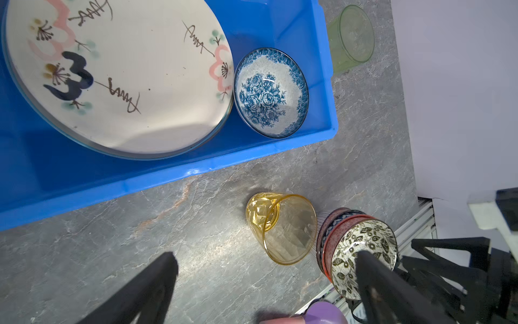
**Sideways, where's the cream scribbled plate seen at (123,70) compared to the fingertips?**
About 151 mm to the left, I think.

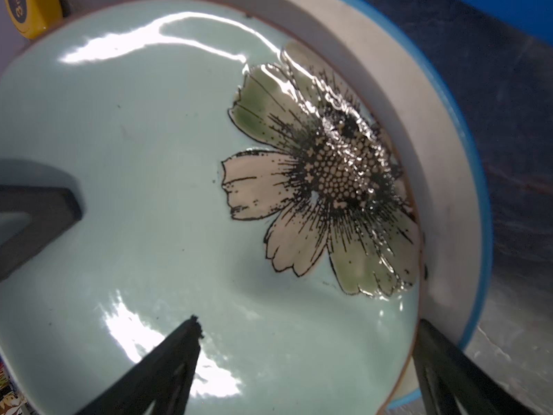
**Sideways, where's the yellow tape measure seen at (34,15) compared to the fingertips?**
About 240 mm to the left, I think.

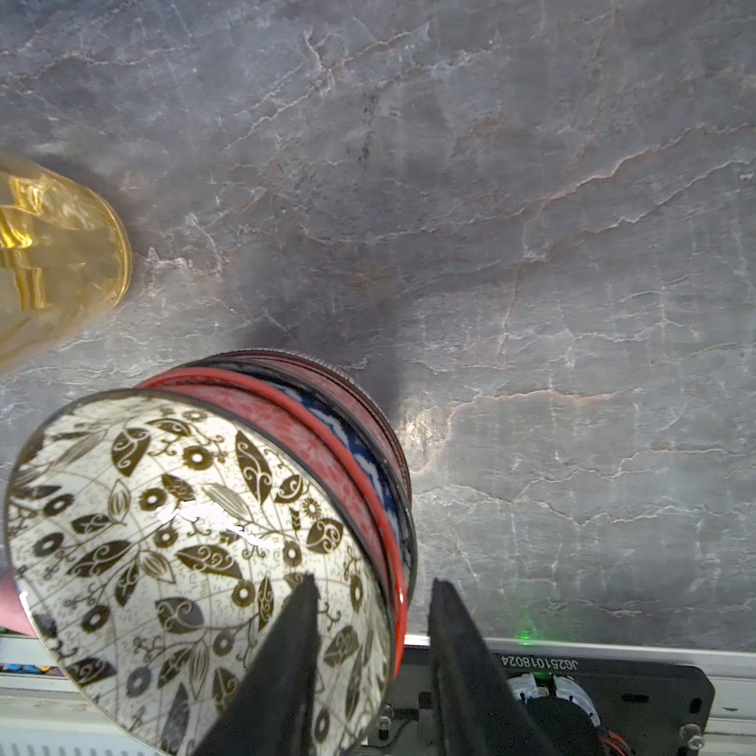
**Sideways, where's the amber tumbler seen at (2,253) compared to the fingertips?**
About 105 mm to the left, I think.

